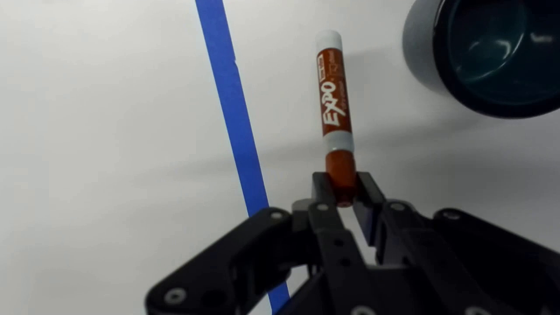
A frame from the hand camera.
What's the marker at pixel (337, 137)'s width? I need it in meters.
About 0.016 m.
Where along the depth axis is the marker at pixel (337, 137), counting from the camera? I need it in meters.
About 0.173 m.
